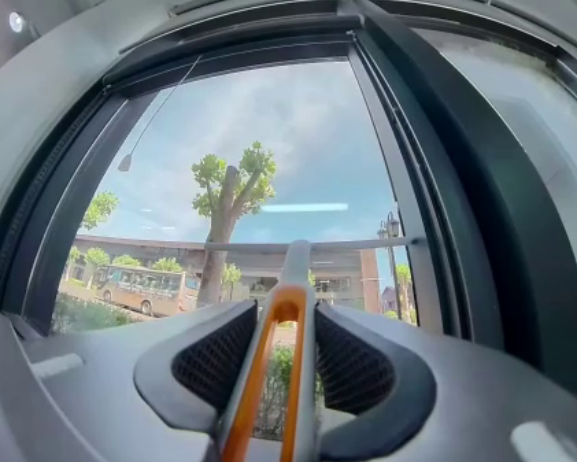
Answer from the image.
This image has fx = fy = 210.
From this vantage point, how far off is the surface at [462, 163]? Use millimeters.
roughly 159 mm
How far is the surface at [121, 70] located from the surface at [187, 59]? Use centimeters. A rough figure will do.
roughly 27 cm
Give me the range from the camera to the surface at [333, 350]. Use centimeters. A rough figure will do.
roughly 8 cm
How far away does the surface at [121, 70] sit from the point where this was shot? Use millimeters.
roughly 433 mm
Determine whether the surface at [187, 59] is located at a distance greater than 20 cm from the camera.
yes
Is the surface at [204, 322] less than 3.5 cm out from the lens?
no
